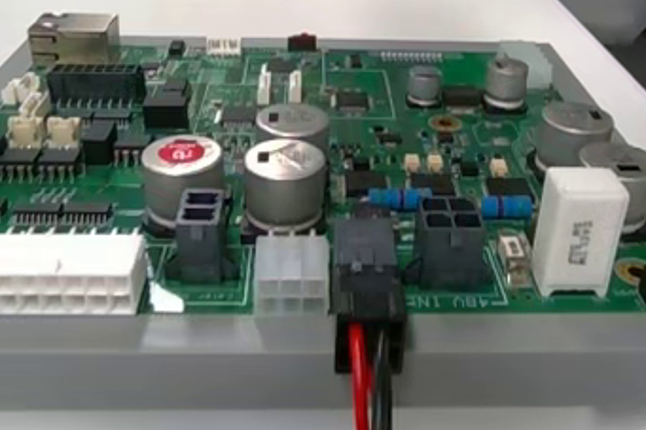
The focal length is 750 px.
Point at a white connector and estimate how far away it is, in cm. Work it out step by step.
Pixel: (61, 271)
Edge pixels: (52, 312), (53, 235)
Size in pixels = sqrt((53 - 52)^2 + (312 - 235)^2) = 77 px
Physical size: about 1.5 cm
Depth = focal length * physical size / size in pixels = 750 * 1.5 / 77 = 14.6 cm
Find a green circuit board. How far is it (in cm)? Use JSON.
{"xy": [368, 107], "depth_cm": 22.5}
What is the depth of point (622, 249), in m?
0.166
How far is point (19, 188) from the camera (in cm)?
17.9
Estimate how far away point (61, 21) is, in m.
0.245
